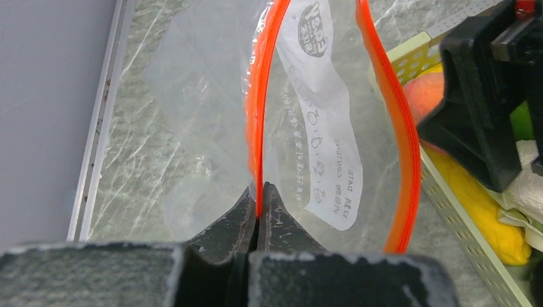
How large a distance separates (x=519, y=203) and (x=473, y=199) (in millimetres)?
45

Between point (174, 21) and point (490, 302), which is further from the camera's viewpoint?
point (174, 21)

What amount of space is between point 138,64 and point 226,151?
0.18 meters

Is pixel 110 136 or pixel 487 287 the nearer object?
pixel 487 287

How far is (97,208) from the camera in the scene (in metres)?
0.40

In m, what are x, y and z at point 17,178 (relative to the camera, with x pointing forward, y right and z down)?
(0.372, -0.288, 0.028)

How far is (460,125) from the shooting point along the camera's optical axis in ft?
0.68

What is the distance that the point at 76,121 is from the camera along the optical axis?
44.8 cm

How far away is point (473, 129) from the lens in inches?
7.83

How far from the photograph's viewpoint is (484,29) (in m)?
0.14

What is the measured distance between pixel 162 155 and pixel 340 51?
246 mm

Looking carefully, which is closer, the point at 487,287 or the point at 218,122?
the point at 487,287

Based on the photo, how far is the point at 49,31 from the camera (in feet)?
1.34

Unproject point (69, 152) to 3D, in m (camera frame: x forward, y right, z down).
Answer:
(0.438, -0.269, -0.002)

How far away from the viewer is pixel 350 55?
1.234 feet

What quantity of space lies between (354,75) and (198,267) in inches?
14.19

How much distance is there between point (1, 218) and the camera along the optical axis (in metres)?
0.36

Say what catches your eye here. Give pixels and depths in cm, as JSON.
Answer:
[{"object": "zip-top bag", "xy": [201, 96], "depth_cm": 40.6}]
